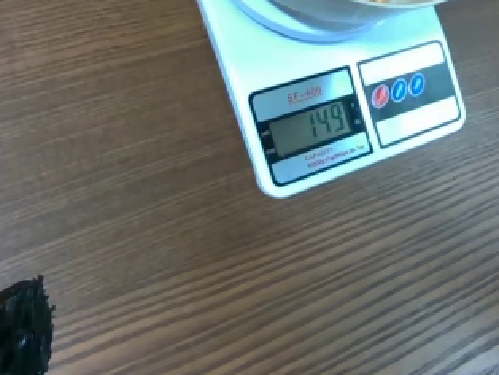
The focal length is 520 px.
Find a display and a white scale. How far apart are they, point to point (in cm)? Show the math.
Display: at (317, 126), depth ≈ 30.2 cm
White scale: at (348, 102), depth ≈ 31.1 cm
Gap in the image plane ≈ 2.4 cm
Depth gap = 31.1 - 30.2 = 0.9 cm
Distance = √(gap in the image plane² + depth gap²) = √(2.4² + 0.9²) = 2.6 cm
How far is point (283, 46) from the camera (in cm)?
29.8
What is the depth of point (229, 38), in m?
0.288
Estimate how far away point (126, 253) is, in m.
0.270
